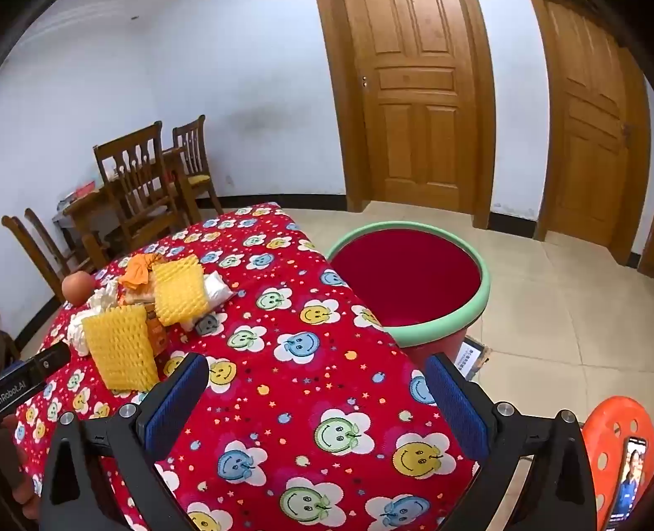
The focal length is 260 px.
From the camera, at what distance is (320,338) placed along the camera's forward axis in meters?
0.214

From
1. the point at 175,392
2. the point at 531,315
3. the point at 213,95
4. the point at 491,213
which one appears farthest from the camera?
the point at 213,95

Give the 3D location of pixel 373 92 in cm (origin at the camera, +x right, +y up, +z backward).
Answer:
(32.3, 118.8, -145.8)

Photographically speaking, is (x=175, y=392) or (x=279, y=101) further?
(x=279, y=101)

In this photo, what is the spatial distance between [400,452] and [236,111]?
7.227 ft

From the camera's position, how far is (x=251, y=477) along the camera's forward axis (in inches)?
4.62

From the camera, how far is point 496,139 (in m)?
1.104

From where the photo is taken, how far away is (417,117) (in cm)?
143.8

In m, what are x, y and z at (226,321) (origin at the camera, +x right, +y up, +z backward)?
(-0.104, -0.057, -0.249)

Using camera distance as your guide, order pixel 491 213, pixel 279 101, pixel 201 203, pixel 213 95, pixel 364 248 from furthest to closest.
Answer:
1. pixel 201 203
2. pixel 213 95
3. pixel 279 101
4. pixel 491 213
5. pixel 364 248

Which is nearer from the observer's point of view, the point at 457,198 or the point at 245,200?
the point at 457,198

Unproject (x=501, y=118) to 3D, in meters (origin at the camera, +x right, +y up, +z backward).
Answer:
(0.975, 0.837, -1.014)

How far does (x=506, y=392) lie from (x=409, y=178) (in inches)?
59.87

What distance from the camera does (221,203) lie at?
2.326 metres

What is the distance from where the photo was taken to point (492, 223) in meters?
1.392

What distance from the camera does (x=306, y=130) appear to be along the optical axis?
1.609 metres

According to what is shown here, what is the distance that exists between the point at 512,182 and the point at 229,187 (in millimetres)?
2256

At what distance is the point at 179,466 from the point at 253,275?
0.760 feet

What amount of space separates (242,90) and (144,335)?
2.035 m

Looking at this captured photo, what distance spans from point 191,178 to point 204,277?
1733mm

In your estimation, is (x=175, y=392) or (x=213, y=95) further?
(x=213, y=95)

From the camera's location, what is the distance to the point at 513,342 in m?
0.748

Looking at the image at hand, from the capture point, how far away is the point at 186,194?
140.7cm
